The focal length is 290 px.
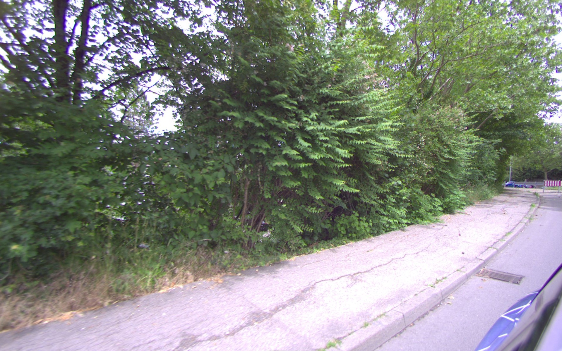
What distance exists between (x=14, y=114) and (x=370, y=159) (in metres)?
5.27

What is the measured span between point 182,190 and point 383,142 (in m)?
4.00

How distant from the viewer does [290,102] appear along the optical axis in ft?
14.7

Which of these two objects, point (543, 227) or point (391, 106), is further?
point (543, 227)

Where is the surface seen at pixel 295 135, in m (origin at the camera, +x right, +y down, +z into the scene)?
(0.28, -0.56, 4.59)

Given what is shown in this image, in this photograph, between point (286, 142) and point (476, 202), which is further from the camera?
point (476, 202)

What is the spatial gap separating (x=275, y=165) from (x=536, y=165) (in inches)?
3679

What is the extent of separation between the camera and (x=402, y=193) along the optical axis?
24.2 feet

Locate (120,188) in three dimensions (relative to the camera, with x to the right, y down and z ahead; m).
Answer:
(-1.97, 0.20, 3.65)

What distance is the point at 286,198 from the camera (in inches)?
197

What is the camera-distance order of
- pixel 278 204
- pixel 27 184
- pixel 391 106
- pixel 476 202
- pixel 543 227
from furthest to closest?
1. pixel 476 202
2. pixel 543 227
3. pixel 391 106
4. pixel 278 204
5. pixel 27 184

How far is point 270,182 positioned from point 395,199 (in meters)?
3.61

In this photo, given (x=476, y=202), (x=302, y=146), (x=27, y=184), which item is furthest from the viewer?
(x=476, y=202)

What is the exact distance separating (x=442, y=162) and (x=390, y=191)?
118 inches

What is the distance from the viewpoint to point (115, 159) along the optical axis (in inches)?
157

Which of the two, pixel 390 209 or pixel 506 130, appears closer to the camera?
pixel 390 209

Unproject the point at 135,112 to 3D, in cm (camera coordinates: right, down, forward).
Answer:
(-402, -164, 828)

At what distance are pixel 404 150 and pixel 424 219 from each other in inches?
87.9

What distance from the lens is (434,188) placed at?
33.2 ft

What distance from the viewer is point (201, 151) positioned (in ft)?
13.3

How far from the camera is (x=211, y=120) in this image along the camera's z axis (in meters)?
4.21

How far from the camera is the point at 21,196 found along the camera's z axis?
9.12 feet

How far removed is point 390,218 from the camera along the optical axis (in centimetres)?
696
